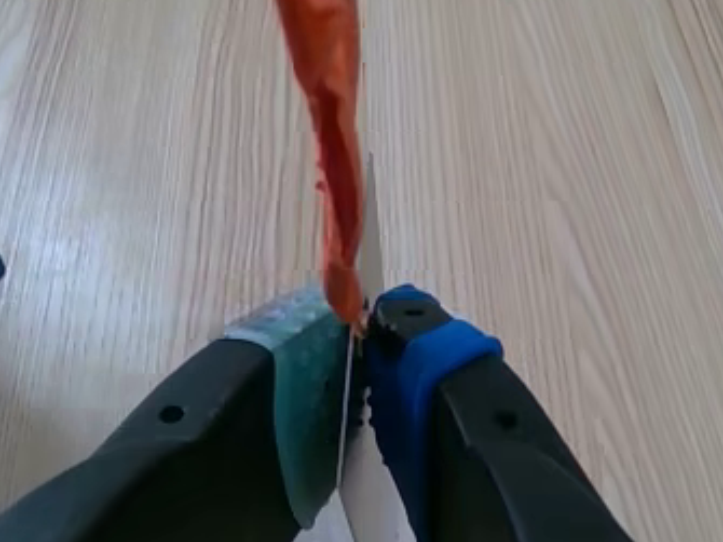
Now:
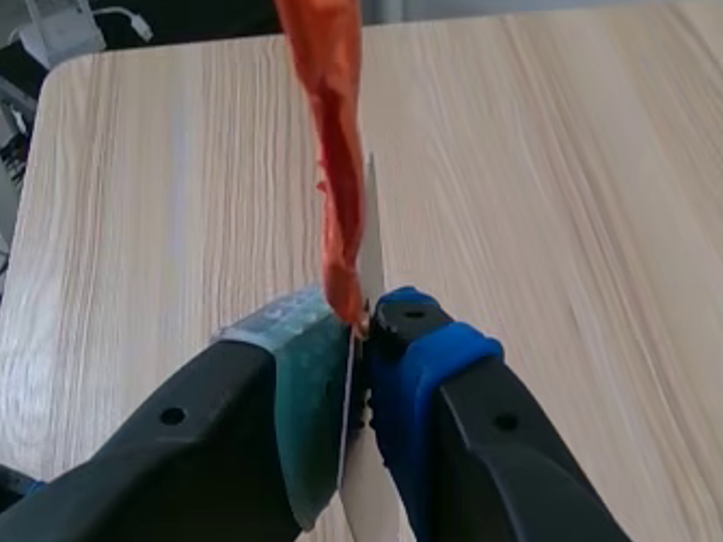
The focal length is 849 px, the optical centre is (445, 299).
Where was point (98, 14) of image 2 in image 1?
out of view
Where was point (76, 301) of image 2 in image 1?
[45, 56]
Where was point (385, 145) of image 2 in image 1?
out of view
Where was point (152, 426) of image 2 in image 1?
on the gripper
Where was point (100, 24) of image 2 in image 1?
out of view
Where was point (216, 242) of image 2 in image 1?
[222, 1]
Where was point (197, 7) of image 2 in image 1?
out of view
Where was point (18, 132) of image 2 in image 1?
out of view
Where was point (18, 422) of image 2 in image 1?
out of view
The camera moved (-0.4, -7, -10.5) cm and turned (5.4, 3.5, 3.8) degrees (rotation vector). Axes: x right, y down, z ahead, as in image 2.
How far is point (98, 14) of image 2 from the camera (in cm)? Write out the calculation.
In image 1: out of view, so can't triangulate
Depth by eye ≈ 114.4 cm
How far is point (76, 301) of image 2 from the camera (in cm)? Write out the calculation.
In image 1: (45, 56)
Lens distortion: small
With the camera's turn undone = (45, 56) rotated by (-5.4, -3.5, -3.8) degrees = (-24, 163)
Parallax in y = 163 - 301 = -138 px
Pixels from centre = 163 - 299 = -136 px
Depth = (focal length × move down - pixels from centre × move ahead) / parallax = (849 × (-7) - (-136) × (-10.5)) / (-138) = (-5943 - 1428) / (-138) = -7371 / (-138) = 53.4 cm
